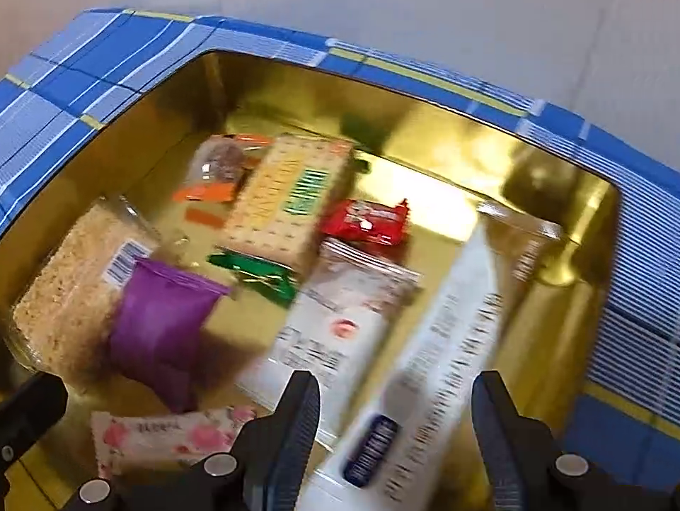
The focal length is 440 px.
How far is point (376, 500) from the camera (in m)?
0.14
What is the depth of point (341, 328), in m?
0.18
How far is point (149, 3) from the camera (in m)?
0.43
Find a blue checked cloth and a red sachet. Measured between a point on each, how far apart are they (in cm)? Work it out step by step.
Blue checked cloth: at (677, 402), depth ~ 18.0 cm
Red sachet: at (359, 220), depth ~ 21.6 cm
Gap across the image ~ 18.6 cm
Depth gap = 21.6 - 18.0 = 3.6 cm
Total distance = sqrt(gap across the image**2 + depth gap**2) = sqrt(18.6**2 + 3.6**2) = 18.9 cm
